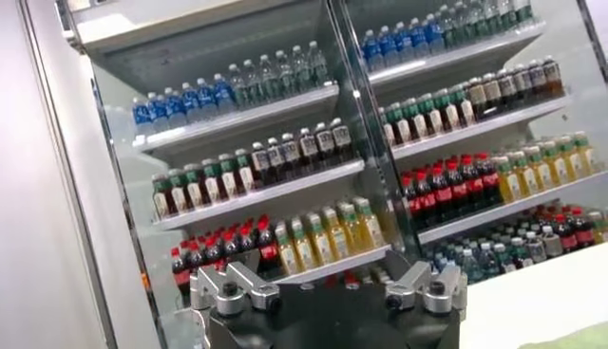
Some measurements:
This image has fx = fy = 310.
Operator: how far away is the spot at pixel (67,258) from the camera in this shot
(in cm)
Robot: 184.2
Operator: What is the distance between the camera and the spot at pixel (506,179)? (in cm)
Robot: 130.7
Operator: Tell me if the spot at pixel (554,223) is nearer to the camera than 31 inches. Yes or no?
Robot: No
